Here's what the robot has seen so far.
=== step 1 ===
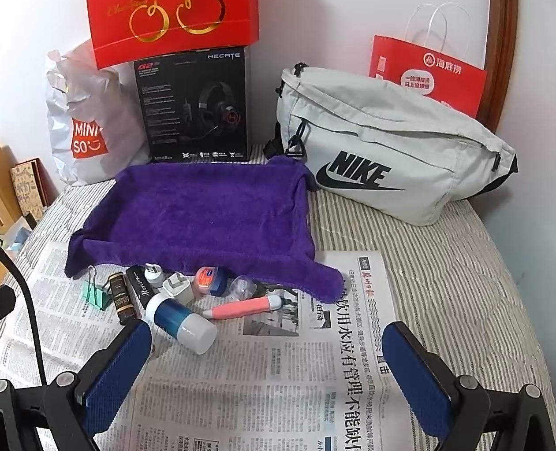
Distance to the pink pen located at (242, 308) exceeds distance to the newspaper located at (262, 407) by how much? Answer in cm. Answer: 7.6 centimeters
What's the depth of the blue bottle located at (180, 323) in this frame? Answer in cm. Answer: 24.1 centimeters
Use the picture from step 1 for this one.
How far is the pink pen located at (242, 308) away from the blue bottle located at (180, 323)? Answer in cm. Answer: 7.1 centimeters
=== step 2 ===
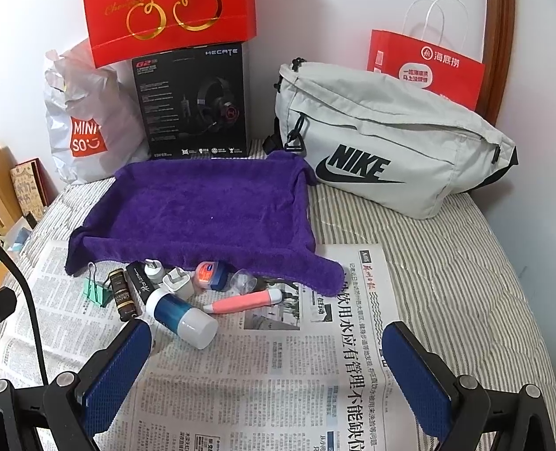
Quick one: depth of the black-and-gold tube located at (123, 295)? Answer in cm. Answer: 28.4 centimeters
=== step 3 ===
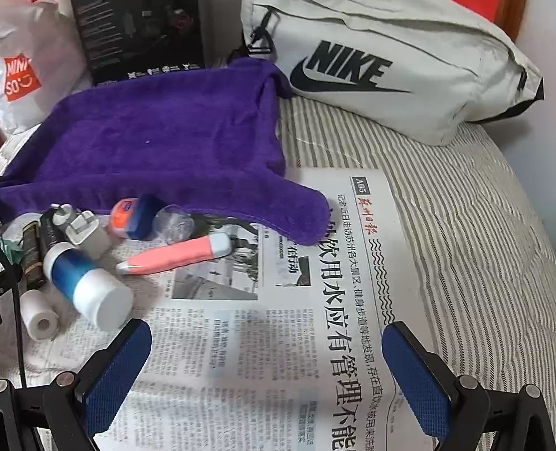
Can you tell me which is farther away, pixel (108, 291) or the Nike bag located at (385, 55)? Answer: the Nike bag located at (385, 55)
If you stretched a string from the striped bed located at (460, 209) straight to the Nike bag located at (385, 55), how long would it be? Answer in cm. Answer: 17.8 centimeters
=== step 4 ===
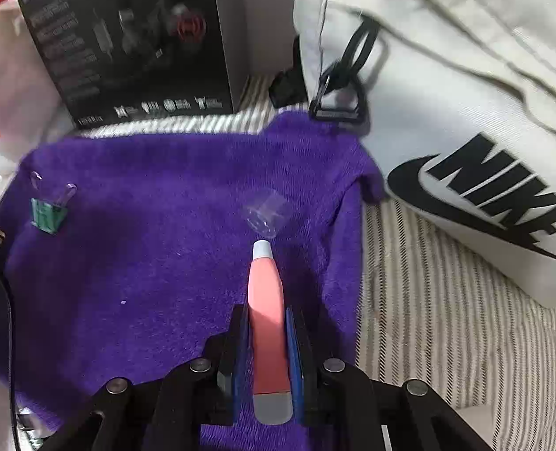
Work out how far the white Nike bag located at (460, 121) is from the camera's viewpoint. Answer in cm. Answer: 10.4 centimeters
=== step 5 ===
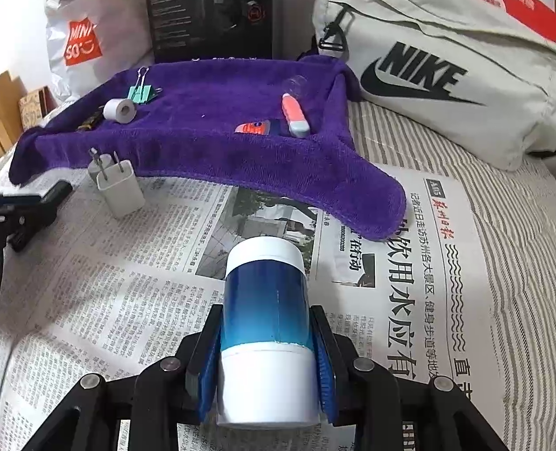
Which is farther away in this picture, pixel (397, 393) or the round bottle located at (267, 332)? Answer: the round bottle located at (267, 332)
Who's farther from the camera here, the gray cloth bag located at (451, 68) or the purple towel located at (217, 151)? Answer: the gray cloth bag
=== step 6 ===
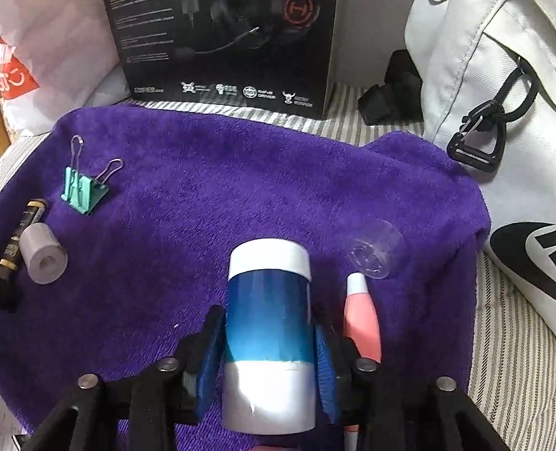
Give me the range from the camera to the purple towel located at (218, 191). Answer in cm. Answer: 16.6 centimeters
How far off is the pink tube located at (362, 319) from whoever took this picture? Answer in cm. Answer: 11.3 centimeters
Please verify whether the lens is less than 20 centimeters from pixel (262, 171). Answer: yes
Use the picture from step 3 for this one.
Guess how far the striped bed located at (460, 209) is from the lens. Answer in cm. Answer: 23.3 centimeters
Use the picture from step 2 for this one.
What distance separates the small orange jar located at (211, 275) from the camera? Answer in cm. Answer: 30.0 centimeters
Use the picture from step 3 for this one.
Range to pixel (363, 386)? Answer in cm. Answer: 13.5 centimeters
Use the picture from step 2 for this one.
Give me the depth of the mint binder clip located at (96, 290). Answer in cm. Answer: 27.9 centimeters
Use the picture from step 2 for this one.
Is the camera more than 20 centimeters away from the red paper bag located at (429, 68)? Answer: yes
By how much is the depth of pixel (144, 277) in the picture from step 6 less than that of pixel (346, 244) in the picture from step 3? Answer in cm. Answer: 6.4 centimeters
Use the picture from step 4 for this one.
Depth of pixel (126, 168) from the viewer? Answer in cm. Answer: 19.6 centimeters
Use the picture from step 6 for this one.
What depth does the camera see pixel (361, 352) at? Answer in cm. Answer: 10.5 centimeters
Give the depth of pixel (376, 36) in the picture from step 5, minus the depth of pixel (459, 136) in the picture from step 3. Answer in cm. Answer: -8.9 centimeters
